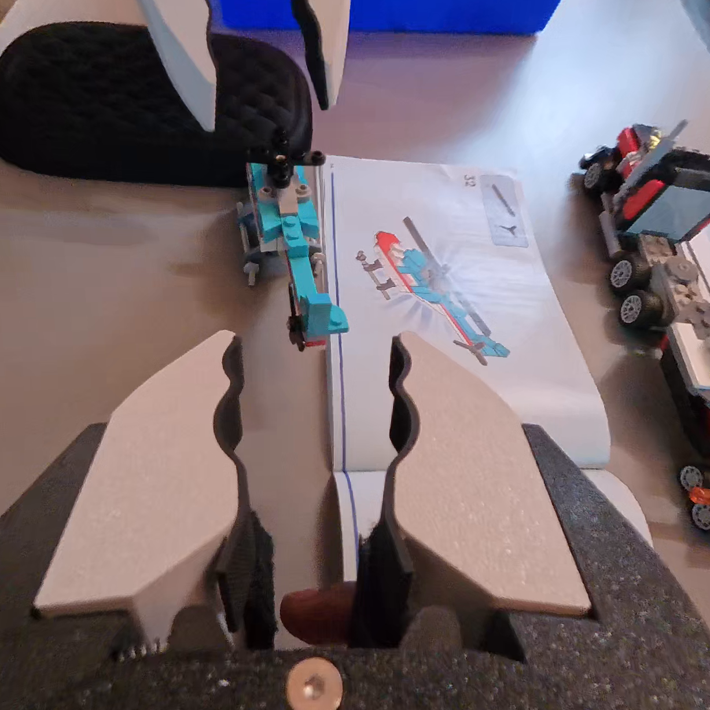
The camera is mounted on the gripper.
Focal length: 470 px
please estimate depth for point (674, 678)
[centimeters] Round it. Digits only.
6
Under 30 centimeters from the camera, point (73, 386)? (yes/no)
yes
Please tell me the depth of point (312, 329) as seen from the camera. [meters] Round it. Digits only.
0.17
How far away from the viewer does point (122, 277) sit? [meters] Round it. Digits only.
0.22
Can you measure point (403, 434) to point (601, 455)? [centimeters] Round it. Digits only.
15
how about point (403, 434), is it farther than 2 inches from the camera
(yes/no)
yes
